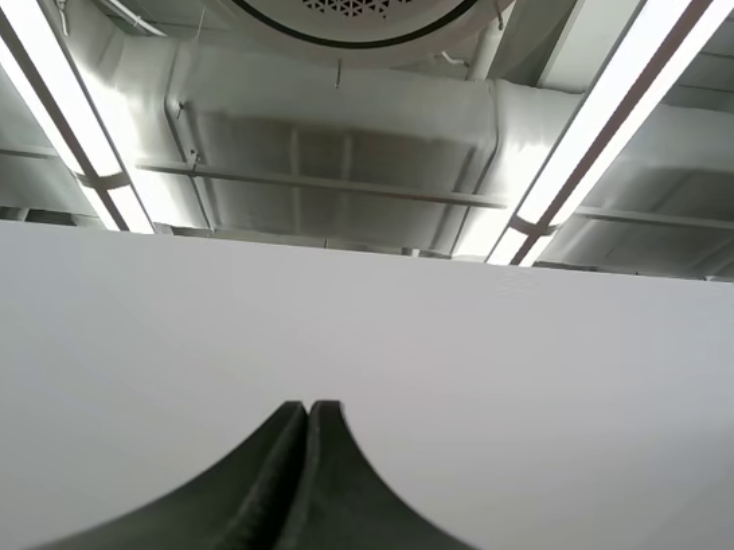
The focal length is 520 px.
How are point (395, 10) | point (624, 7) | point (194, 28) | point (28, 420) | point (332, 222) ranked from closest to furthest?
point (28, 420) < point (395, 10) < point (624, 7) < point (194, 28) < point (332, 222)

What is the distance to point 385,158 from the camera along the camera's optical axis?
2.23 m

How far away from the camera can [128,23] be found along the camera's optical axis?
7.108 feet

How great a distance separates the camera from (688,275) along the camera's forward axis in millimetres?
2866

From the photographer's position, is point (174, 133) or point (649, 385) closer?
point (649, 385)

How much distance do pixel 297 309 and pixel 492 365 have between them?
0.19 meters

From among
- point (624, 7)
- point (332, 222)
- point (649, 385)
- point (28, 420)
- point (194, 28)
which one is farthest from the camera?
point (332, 222)

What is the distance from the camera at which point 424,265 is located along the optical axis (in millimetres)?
522

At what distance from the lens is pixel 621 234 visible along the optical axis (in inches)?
102.05

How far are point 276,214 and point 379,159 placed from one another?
725 millimetres

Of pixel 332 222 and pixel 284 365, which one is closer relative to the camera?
pixel 284 365

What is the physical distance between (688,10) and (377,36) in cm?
76.9

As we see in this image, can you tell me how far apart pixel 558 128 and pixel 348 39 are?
1146 millimetres

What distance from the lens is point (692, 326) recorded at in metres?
0.51

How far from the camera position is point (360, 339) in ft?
1.60

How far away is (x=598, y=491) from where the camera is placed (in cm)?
44.9

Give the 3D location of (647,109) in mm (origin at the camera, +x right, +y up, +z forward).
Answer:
(847, 500, 1563)

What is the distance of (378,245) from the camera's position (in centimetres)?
288.4

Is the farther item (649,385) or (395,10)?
(395,10)

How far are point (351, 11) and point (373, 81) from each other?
0.80 metres

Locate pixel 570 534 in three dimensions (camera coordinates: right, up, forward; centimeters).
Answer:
(17.3, -22.1, 43.5)

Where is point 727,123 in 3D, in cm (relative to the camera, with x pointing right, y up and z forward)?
(152.9, 64.5, 218.4)

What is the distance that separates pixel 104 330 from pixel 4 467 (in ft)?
0.43
